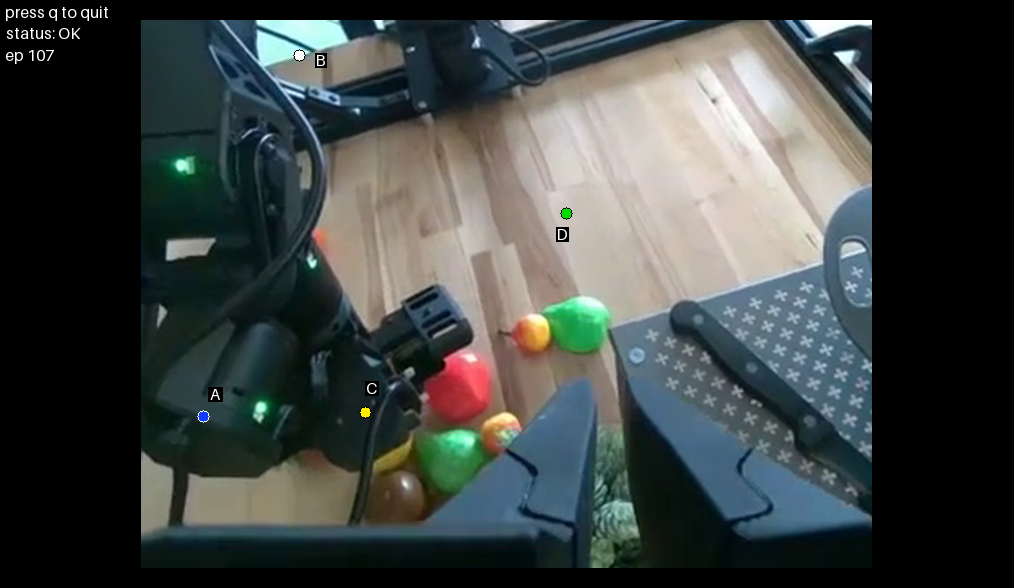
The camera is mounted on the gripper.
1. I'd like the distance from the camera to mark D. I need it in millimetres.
In camera coordinates, mark D has a depth of 574 millimeters.
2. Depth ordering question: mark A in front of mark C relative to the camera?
yes
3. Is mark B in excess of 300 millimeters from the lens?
yes
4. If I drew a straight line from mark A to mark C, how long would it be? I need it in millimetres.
Mark C lies at a distance from mark A of about 99 millimeters.
